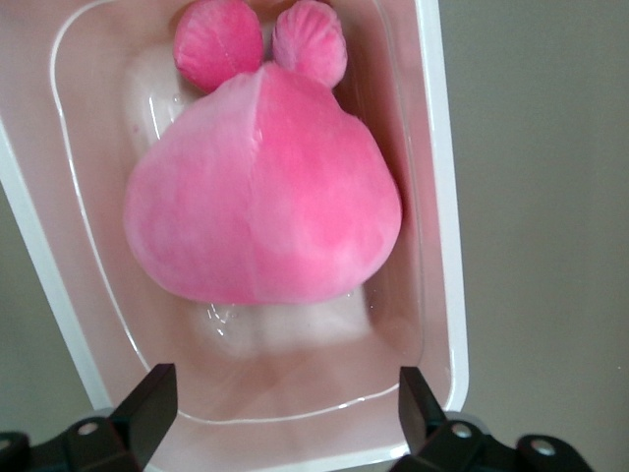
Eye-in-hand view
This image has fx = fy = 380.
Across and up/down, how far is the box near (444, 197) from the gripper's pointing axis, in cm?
8.3 centimetres to the right, 7.6 centimetres up

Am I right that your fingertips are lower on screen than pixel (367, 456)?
no

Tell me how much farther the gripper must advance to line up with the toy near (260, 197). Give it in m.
0.050 metres

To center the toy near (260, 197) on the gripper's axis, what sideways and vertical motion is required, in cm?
1.9 centimetres to the left, 7.6 centimetres up

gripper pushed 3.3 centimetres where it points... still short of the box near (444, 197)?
yes

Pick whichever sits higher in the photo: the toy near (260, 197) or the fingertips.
the toy near (260, 197)

